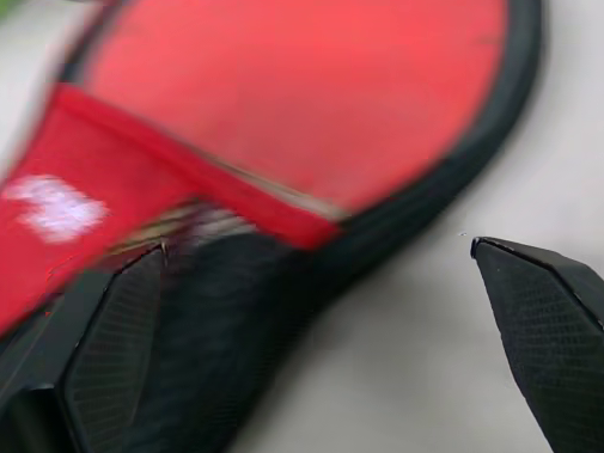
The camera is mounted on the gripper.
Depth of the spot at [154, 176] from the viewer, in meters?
Approximately 0.149 m.

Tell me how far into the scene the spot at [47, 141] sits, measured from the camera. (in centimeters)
Around 16.3 cm.

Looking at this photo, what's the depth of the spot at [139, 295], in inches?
Somewhere near 3.3 in.

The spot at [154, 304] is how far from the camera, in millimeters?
The camera is 93 mm from the spot at [154, 304].

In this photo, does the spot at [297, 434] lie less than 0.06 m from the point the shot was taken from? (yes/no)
No.

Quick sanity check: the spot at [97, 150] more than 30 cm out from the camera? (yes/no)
No.

